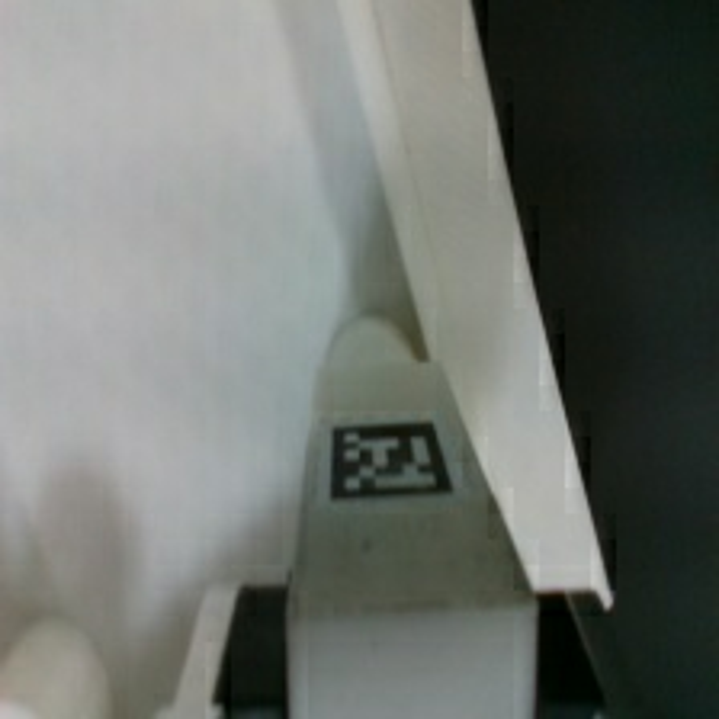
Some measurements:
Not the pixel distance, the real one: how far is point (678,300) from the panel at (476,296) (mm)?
About 74 mm.
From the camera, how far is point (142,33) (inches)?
About 5.6 in.
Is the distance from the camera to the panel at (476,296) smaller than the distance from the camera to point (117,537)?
Yes.
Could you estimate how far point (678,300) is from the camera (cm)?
About 15.5 cm.
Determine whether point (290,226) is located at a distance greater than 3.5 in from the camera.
Yes.
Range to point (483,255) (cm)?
About 12.5 cm.
